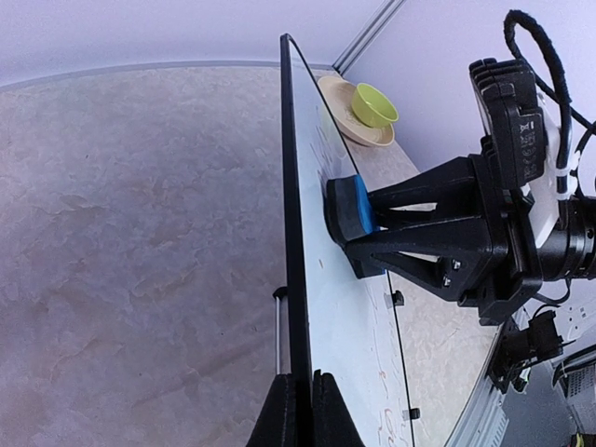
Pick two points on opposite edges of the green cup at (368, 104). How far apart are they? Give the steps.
Physical span: about 9.8 cm
Endpoints: (354, 90), (388, 124)
Span in the image = sqrt((388 - 354)^2 + (124 - 90)^2) = 48 px
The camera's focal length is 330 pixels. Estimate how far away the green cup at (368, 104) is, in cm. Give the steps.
Distance from the camera = focal length * physical span / span in the image = 330 * 9.8 / 48 = 67.4 cm
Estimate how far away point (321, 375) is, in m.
0.088
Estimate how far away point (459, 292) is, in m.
0.178
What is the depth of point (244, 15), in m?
0.496
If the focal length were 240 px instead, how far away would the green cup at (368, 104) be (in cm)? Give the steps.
Distance from the camera = focal length * physical span / span in the image = 240 * 9.8 / 48 = 49.0 cm
